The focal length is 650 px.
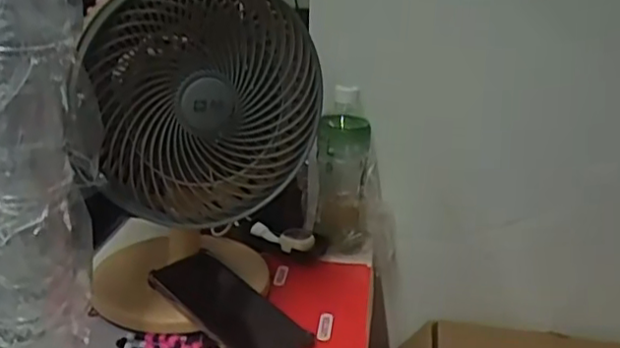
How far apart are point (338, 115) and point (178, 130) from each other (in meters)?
0.261

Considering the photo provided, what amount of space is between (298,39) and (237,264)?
0.877ft

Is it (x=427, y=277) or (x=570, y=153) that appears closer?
(x=570, y=153)

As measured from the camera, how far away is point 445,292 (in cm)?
94.3

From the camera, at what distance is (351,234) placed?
0.789m

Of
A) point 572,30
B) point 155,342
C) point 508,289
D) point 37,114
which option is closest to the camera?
point 37,114

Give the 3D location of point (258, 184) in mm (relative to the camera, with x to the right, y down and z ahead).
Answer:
(-48, 10, 605)

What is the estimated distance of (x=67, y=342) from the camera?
52.4 cm

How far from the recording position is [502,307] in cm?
92.9

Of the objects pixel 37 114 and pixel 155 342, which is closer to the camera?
pixel 37 114

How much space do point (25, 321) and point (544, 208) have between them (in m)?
0.591

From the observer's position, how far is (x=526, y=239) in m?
0.834

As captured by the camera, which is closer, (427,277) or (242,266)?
(242,266)

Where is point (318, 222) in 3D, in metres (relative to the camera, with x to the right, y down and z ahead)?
(0.010, 0.059, 0.784)

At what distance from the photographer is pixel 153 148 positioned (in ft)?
1.778

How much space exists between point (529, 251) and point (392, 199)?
193 millimetres

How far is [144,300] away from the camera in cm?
63.8

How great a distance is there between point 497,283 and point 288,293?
0.347 meters

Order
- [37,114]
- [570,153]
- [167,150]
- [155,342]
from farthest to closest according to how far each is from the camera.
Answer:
[570,153] > [155,342] > [167,150] > [37,114]

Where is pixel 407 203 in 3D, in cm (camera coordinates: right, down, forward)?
(12.9, 4.0, 85.4)

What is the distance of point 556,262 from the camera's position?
86.4 cm

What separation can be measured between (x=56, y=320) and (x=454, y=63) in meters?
0.380

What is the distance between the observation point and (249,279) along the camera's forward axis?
0.708 meters
